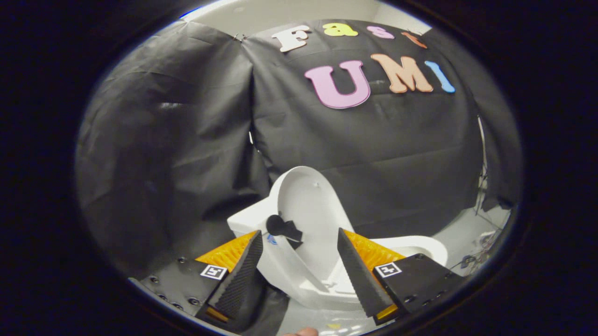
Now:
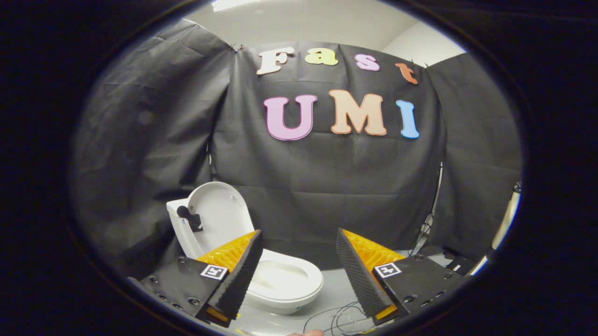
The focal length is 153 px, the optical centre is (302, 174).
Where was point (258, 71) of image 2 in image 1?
[281, 49]
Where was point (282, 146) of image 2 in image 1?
[344, 115]
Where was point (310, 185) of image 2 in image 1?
[390, 153]
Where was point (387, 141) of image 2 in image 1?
[435, 97]
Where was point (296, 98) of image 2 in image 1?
[340, 65]
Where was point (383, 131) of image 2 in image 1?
[430, 88]
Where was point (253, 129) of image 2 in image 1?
[303, 106]
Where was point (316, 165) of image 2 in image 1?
[389, 129]
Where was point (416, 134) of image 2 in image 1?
[453, 89]
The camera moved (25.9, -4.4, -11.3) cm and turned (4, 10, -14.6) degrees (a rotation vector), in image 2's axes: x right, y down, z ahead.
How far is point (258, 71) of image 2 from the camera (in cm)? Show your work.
Match in image 1: (281, 49)
Lens distortion: too large to triangulate
Depth: about 73.5 cm
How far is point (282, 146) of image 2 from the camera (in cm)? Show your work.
Match in image 1: (344, 115)
Lens distortion: too large to triangulate
Depth: about 79.3 cm
